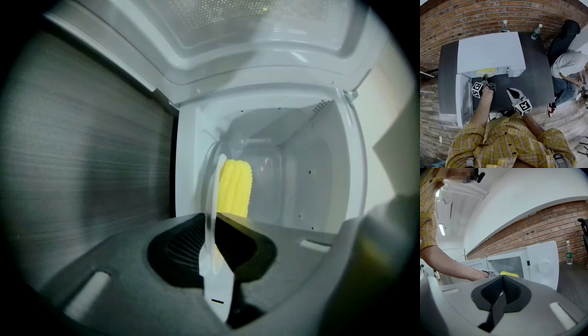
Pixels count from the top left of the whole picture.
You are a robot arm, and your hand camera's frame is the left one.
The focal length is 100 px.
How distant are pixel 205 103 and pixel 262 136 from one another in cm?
21.5

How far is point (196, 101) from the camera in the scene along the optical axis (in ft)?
0.367

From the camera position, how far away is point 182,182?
0.112 m

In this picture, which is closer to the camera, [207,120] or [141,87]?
[141,87]

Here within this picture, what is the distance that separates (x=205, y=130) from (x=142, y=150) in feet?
0.284

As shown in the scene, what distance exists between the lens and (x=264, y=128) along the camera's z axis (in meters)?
0.213

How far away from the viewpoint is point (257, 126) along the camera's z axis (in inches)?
8.21

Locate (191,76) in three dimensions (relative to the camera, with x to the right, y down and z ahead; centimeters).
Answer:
(-1.9, -9.0, 7.7)

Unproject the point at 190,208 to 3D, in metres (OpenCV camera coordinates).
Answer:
(-0.022, 0.047, 0.107)

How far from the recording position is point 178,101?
10.8 centimetres

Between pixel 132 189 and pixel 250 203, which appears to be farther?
pixel 250 203

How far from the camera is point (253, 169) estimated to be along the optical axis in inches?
13.28

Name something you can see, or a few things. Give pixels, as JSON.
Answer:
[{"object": "plate", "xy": [216, 282]}]

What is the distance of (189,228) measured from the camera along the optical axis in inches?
2.91

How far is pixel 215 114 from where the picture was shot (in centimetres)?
13.2

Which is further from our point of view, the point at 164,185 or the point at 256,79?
the point at 164,185

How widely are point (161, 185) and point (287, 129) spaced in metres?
0.271

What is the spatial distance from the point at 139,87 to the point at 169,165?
10.5 centimetres
